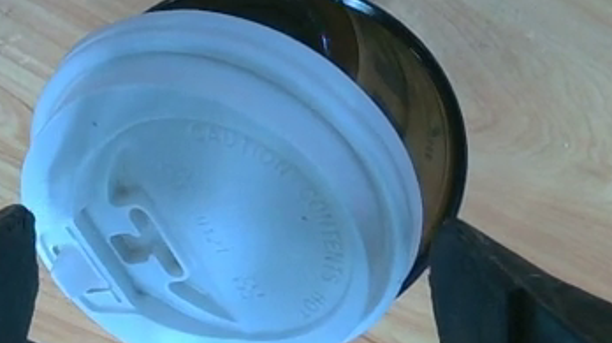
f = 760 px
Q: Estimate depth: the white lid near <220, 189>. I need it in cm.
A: 14.7 cm, roughly.
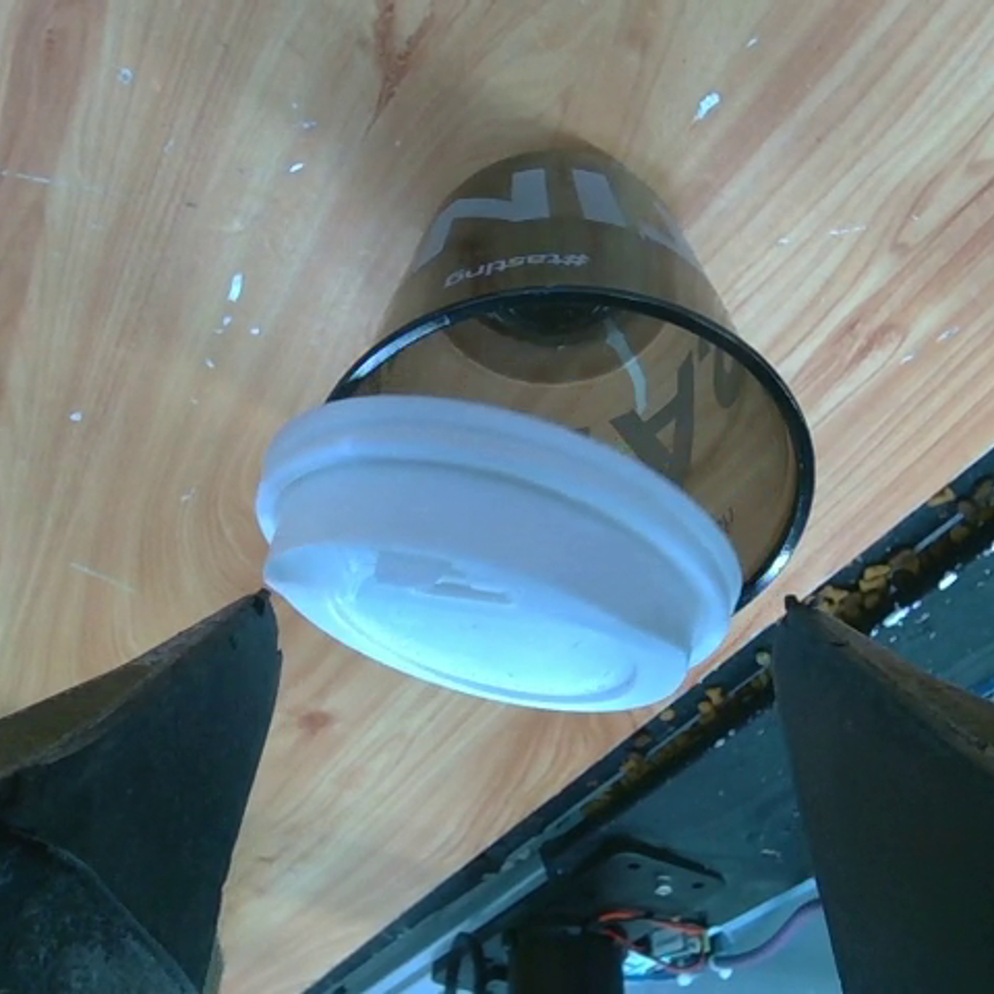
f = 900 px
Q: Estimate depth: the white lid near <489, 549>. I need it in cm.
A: 12.1 cm, roughly.
